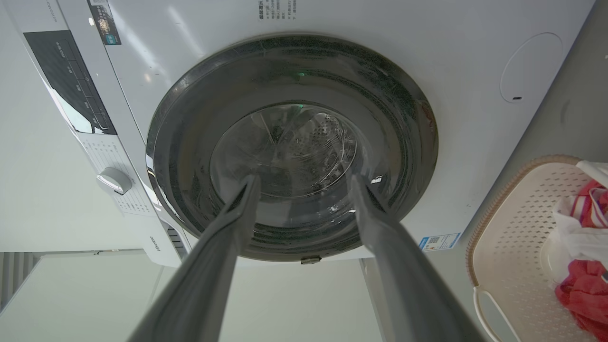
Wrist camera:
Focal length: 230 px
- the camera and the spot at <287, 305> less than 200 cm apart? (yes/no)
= yes
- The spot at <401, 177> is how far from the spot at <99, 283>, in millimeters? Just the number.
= 1636
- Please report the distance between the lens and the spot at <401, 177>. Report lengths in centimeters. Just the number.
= 44
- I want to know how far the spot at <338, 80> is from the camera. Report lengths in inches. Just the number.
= 13
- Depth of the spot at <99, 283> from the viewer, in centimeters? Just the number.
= 124
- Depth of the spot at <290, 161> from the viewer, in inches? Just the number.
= 19
